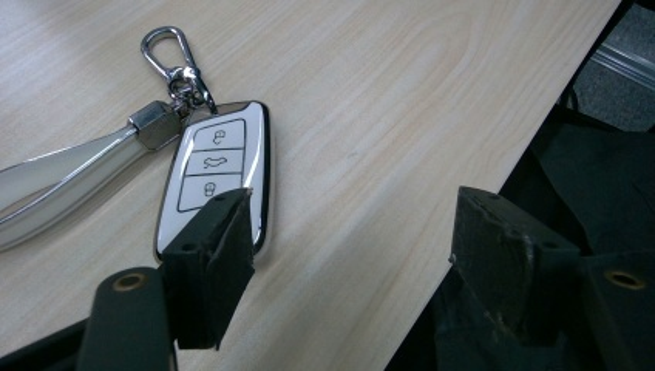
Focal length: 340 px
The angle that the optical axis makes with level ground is 67°.
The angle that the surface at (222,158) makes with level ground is 4°.
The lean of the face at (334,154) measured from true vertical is 90°.
